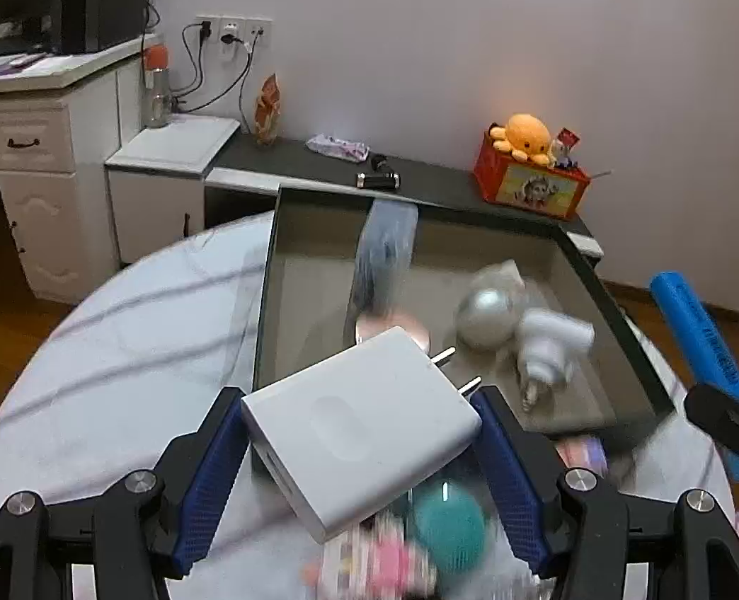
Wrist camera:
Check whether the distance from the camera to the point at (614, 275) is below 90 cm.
No

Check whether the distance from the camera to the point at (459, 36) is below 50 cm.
No

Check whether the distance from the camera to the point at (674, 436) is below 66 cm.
Yes

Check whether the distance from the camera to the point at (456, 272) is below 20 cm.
No

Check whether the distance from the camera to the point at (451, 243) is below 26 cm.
No

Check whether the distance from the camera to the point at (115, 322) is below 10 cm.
No

